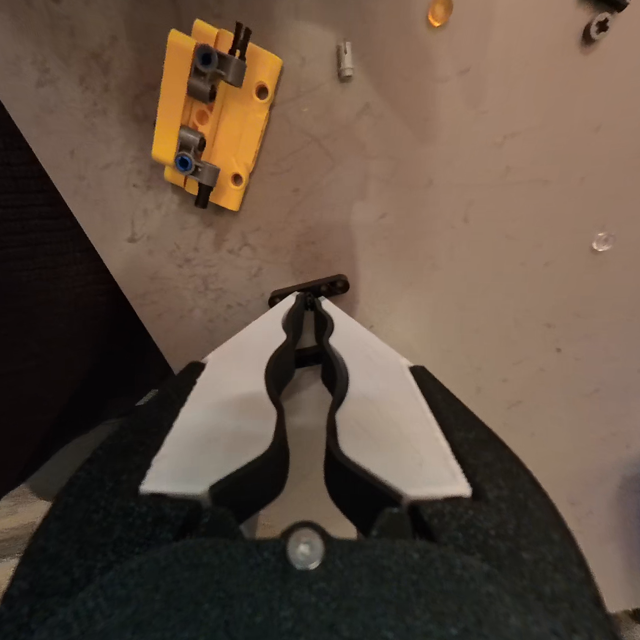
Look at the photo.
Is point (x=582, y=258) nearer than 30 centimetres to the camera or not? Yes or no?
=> Yes
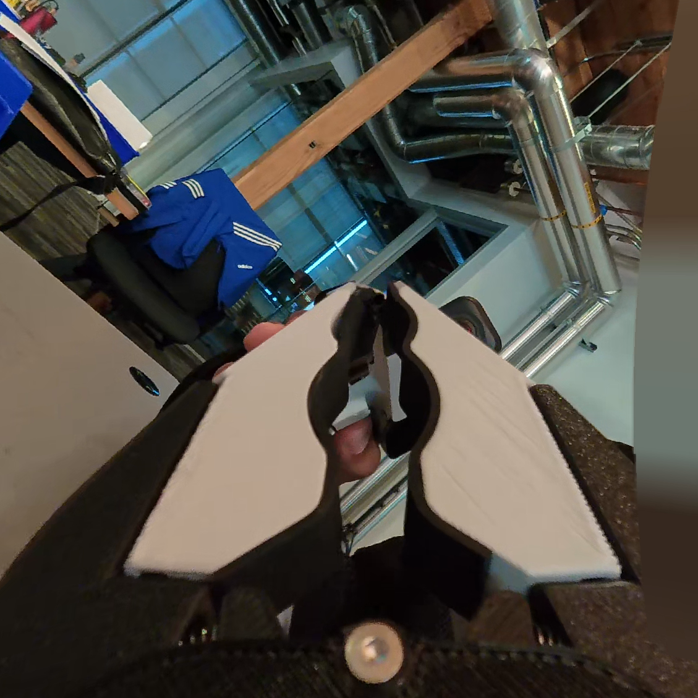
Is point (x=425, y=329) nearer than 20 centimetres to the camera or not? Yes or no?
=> Yes
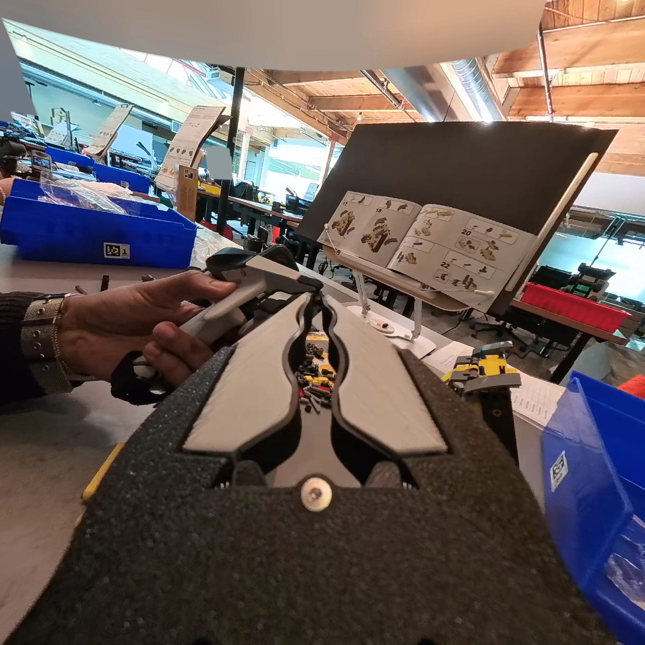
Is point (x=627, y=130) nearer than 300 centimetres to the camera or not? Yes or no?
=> No
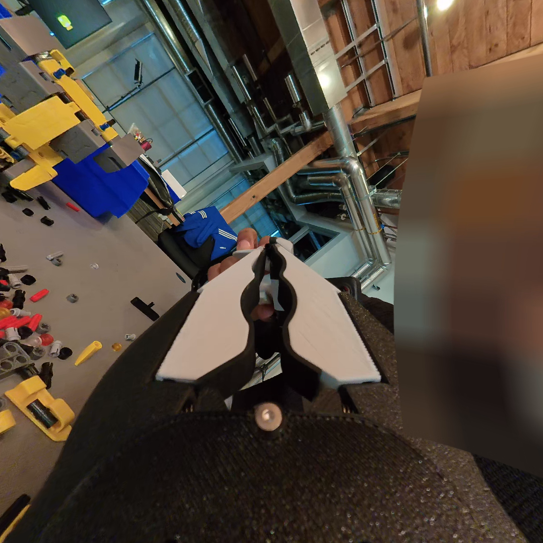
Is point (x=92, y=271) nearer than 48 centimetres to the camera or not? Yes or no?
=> Yes
